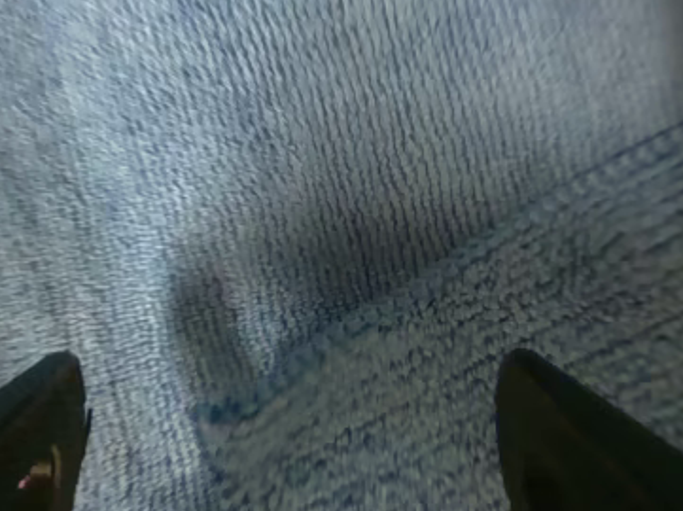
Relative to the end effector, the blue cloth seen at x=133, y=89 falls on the left.
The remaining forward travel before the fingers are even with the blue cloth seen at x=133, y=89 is 1.6 inches.
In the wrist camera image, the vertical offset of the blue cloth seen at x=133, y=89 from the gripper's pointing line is 1.5 inches up.
